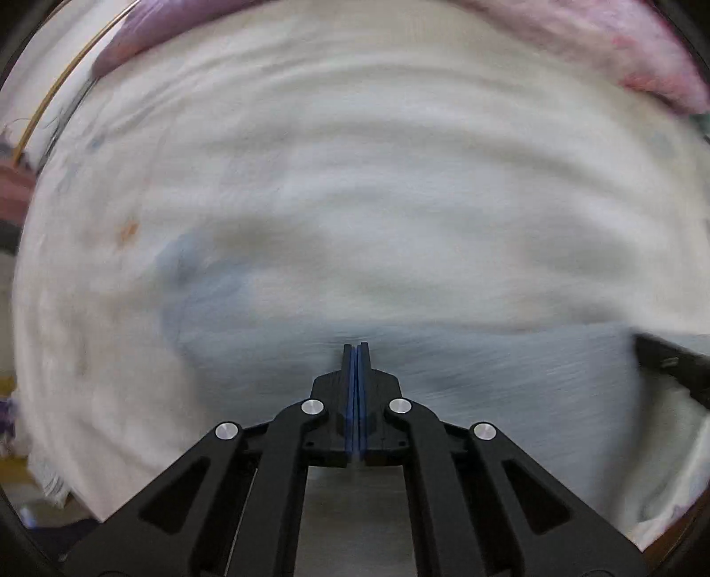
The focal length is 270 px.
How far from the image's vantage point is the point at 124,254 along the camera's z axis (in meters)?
0.176

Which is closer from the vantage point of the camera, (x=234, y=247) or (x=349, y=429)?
(x=349, y=429)

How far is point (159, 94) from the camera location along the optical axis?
0.222 m

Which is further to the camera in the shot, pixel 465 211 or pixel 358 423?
pixel 465 211

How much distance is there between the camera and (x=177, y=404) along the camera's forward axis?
0.139 metres

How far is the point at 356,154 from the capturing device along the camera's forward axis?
15.4 cm

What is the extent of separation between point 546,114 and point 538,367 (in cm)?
18.5

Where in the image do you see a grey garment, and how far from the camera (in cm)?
[510,369], 11.4 cm

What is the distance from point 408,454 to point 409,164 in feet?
0.477

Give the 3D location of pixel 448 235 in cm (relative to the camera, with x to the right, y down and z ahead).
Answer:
(4.8, -2.7, 13.4)

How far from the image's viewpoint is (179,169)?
0.592ft

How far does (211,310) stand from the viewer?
146 mm

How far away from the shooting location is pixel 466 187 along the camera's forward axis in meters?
0.139

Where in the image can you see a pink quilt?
(621,58)

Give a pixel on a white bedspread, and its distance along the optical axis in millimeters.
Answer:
(355, 200), 146 millimeters

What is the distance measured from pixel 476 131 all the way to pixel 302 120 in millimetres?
121

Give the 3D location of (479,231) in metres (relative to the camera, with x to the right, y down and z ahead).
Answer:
(0.066, -0.029, 0.132)

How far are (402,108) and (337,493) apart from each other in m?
0.238

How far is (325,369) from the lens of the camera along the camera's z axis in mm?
127
